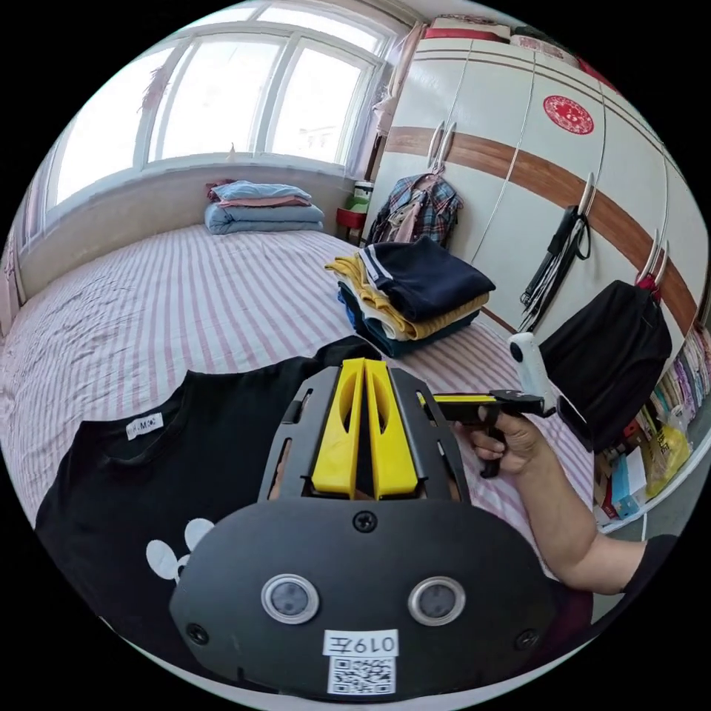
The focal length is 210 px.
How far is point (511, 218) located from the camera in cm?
80.0

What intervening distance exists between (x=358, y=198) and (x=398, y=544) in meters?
2.025

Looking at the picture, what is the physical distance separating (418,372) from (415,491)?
0.340 meters

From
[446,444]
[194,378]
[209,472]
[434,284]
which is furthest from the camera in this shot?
[434,284]

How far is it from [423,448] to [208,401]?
0.290 metres

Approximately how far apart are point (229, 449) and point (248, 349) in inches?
7.13

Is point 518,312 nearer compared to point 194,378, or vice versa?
point 194,378

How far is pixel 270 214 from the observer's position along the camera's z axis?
815mm

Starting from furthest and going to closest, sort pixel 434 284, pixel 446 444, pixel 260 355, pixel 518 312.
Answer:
1. pixel 518 312
2. pixel 434 284
3. pixel 260 355
4. pixel 446 444

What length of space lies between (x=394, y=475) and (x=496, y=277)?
4.403ft

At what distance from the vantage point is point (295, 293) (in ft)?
1.633

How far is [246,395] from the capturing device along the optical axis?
0.880 feet

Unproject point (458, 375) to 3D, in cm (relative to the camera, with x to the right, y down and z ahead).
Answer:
(20.3, 3.2, 40.3)

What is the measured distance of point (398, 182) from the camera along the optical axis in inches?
42.35

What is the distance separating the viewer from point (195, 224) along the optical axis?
86.1 centimetres

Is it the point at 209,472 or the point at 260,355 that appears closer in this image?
the point at 209,472

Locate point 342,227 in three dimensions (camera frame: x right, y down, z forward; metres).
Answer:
(-0.161, -1.169, 1.623)

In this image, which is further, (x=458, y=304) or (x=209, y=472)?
(x=458, y=304)

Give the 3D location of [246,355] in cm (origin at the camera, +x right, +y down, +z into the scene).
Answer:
(-19.5, -0.9, 32.7)

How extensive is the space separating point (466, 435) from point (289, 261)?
0.681 metres

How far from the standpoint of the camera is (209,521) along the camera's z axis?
147 mm

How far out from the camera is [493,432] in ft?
0.791

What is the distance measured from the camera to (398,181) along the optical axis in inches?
42.53
